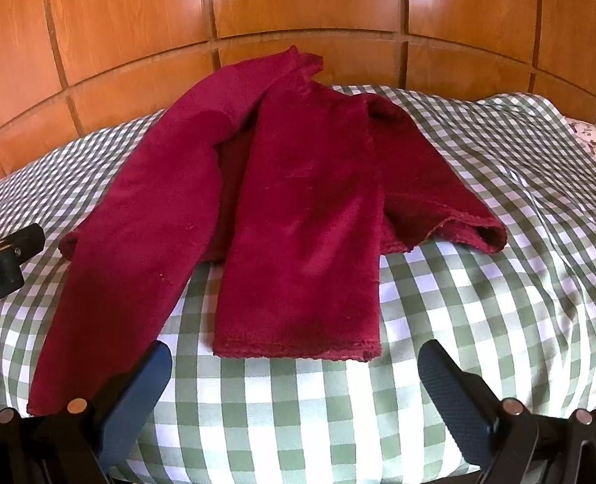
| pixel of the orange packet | orange packet not found |
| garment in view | yes |
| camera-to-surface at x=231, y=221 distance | 24.3 cm |
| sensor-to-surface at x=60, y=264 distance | 26.3 cm |
